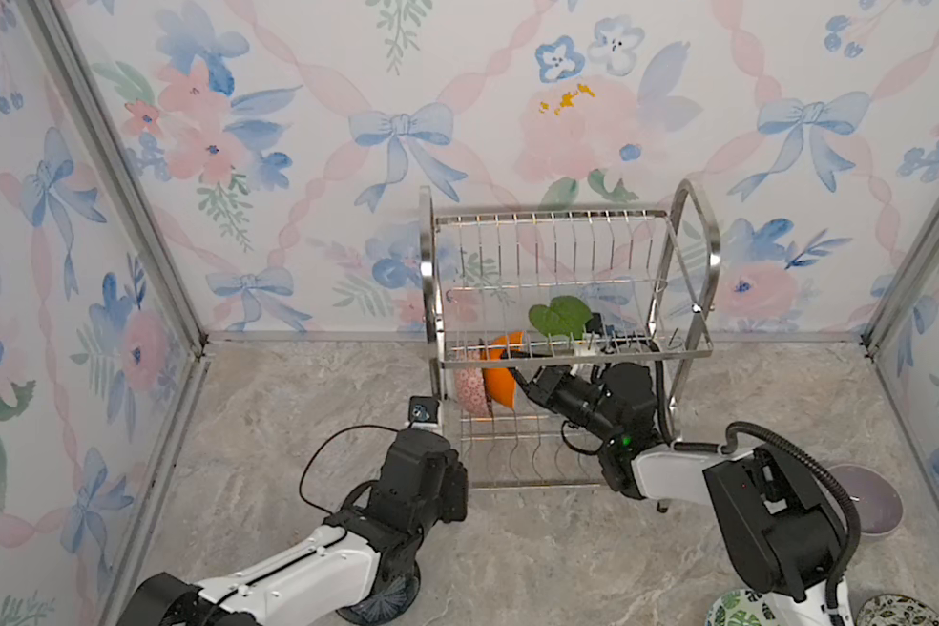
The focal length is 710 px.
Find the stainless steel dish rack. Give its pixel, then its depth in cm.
(507, 297), 120.8 cm
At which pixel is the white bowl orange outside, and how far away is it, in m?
(500, 383), 0.996 m
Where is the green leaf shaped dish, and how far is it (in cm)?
(567, 314), 87.5 cm
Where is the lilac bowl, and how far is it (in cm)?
(880, 509), 96.9 cm
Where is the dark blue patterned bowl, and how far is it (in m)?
(391, 596), 0.911 m
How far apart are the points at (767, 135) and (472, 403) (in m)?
0.553
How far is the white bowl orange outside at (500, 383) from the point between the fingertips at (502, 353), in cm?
4.1
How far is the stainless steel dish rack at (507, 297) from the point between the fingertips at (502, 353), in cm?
23.9
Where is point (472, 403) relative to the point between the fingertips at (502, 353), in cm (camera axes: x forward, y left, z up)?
1.0, 4.2, -6.9
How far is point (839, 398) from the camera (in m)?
1.154
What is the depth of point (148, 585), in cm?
48.1
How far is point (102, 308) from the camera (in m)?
1.003
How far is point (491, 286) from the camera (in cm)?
119.7
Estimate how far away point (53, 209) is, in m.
0.885
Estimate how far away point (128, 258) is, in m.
1.074
